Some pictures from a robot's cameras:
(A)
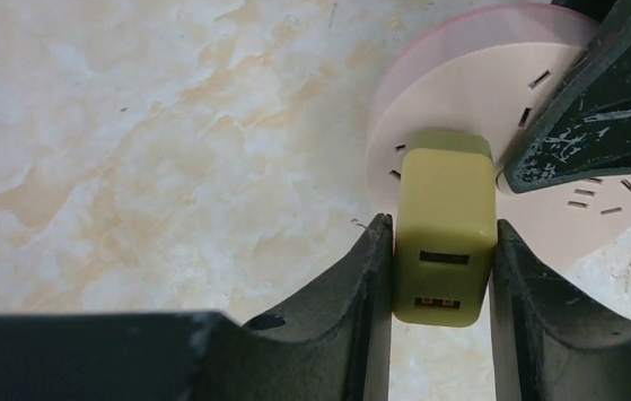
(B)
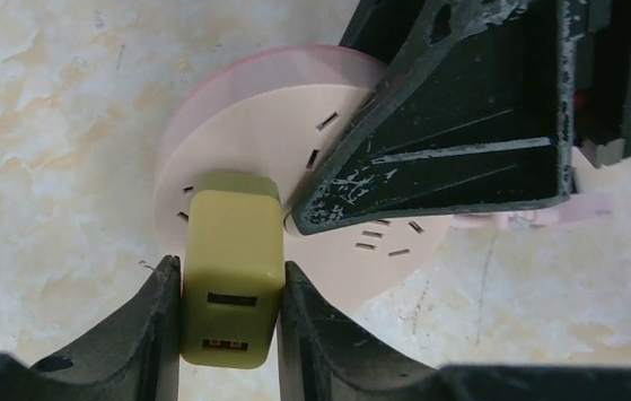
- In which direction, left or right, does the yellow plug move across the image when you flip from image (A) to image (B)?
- Left
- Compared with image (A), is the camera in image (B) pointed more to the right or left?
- Right
